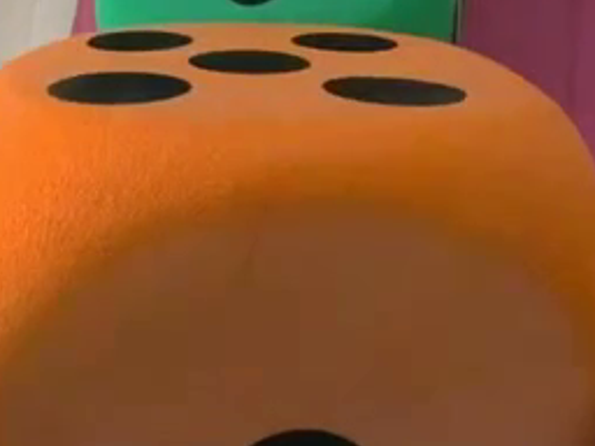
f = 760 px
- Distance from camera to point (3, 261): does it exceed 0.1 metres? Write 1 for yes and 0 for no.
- 0
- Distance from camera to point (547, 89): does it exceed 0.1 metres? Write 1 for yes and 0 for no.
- 1
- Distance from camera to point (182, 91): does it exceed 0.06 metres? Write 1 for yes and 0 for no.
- 1
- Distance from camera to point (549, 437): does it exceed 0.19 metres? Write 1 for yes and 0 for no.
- 0
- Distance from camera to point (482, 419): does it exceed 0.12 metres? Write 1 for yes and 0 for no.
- 0
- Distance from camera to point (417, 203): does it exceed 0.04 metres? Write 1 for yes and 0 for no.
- 1
